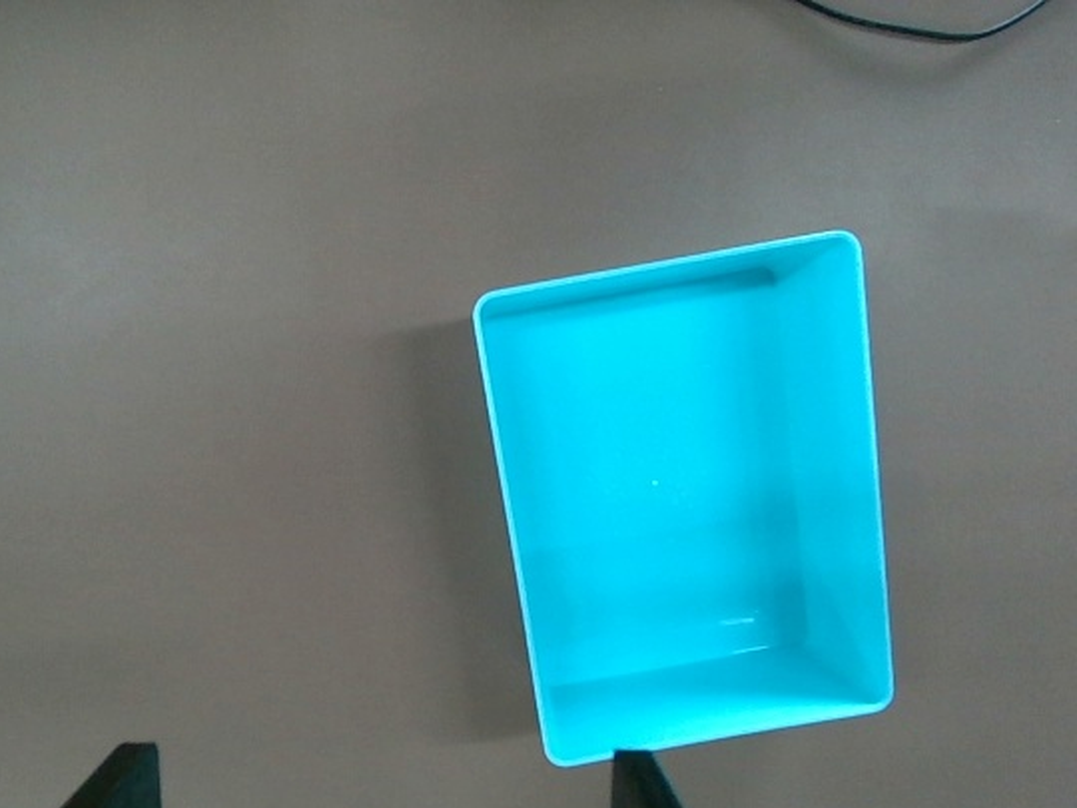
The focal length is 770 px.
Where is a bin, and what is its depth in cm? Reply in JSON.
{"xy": [689, 501], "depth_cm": 60.2}
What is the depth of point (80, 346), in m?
0.57
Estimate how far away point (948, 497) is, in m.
0.60
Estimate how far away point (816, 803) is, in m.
0.65
